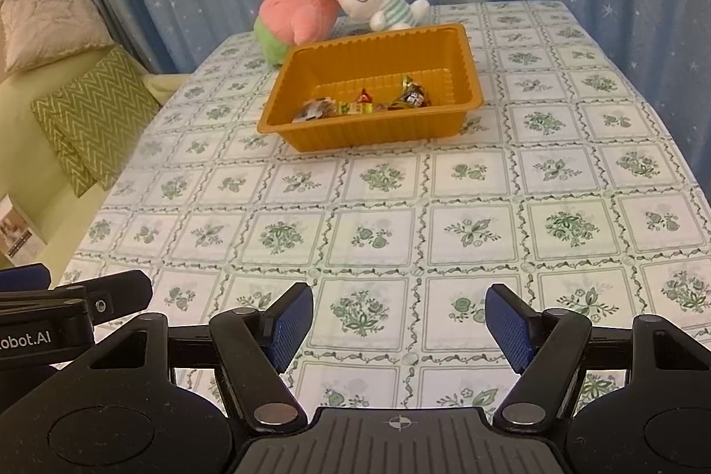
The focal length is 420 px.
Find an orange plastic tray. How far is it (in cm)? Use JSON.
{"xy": [436, 55], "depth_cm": 61.9}
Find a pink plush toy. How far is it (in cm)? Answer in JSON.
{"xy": [294, 14], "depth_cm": 66.3}
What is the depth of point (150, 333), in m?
0.074
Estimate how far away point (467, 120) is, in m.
0.543
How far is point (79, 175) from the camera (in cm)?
112.1
